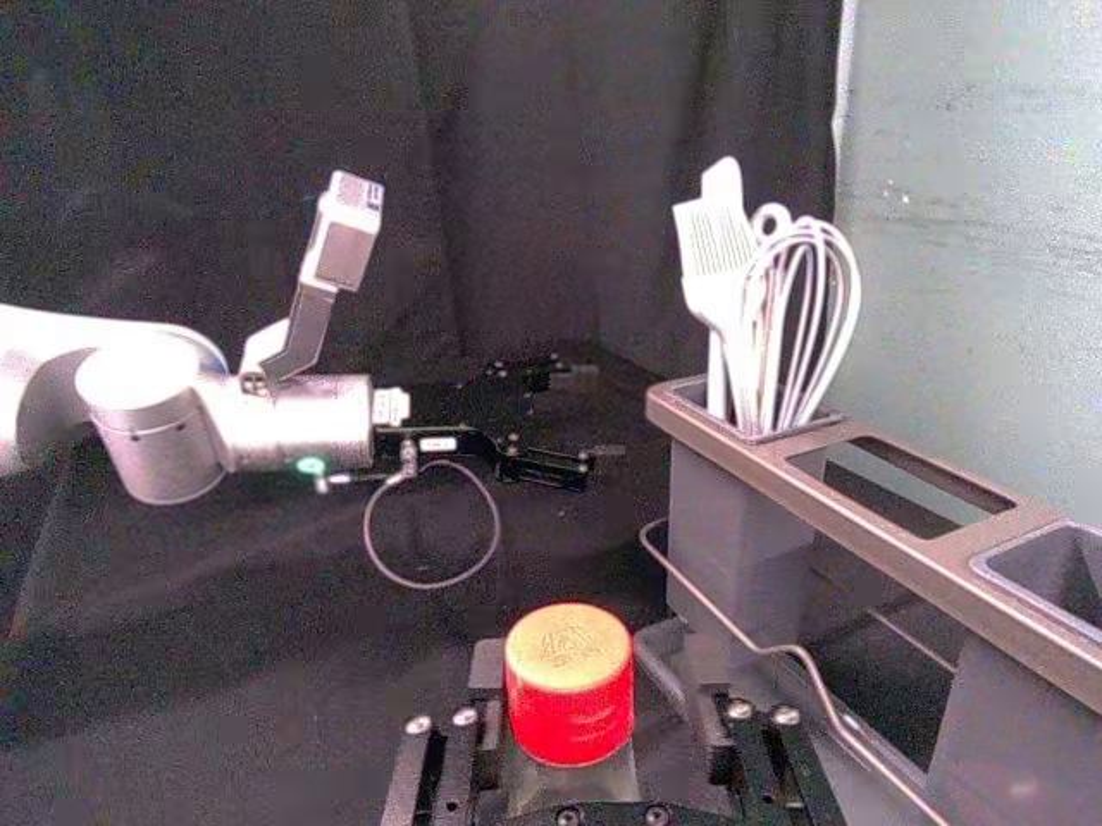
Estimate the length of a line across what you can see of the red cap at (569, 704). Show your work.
True size ≈ 3.5 cm
Opposite edges: (569, 604), (569, 766)
Size in pixels = 766 - 604 = 162 px
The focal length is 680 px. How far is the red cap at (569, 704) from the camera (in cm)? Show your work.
Depth = focal length × true size / size in pixels = 680 × 3.5 / 162 = 14.7 cm
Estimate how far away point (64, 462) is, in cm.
62.3
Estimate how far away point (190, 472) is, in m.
0.382
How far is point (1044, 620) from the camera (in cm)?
16.9
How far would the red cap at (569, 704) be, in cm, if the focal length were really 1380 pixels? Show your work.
Depth = focal length × true size / size in pixels = 1380 × 3.5 / 162 = 29.8 cm
